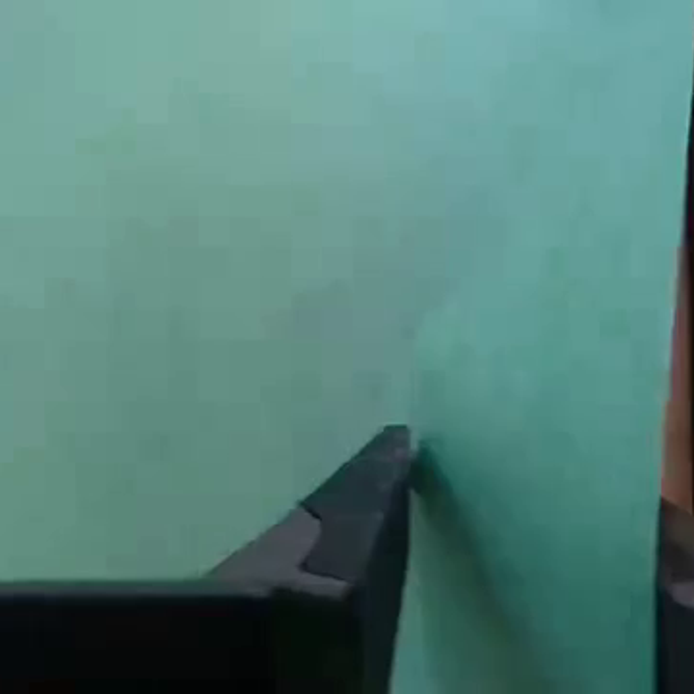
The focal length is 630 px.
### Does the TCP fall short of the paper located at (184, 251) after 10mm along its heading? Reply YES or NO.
YES

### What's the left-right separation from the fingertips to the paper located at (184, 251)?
left: 0.056m

